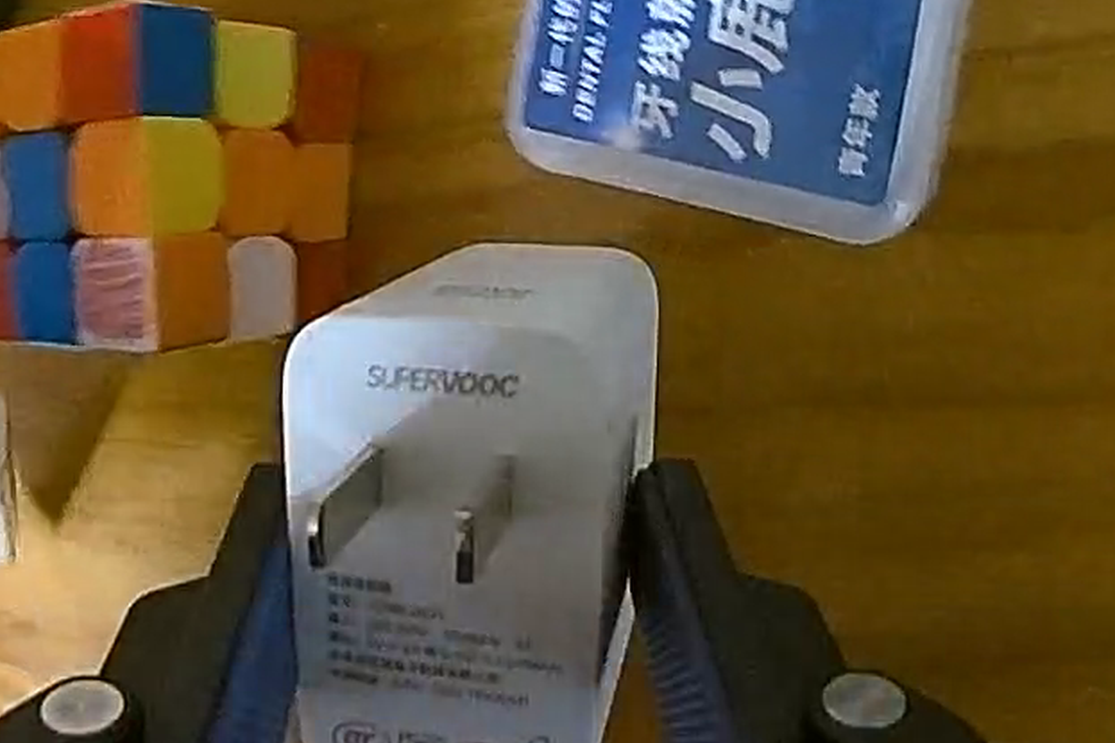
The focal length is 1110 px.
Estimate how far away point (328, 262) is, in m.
0.203
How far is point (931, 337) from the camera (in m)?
0.158
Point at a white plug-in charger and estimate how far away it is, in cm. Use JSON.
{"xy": [462, 418], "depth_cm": 9.7}
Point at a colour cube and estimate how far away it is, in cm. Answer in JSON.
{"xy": [145, 167], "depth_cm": 16.2}
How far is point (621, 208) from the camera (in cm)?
18.3
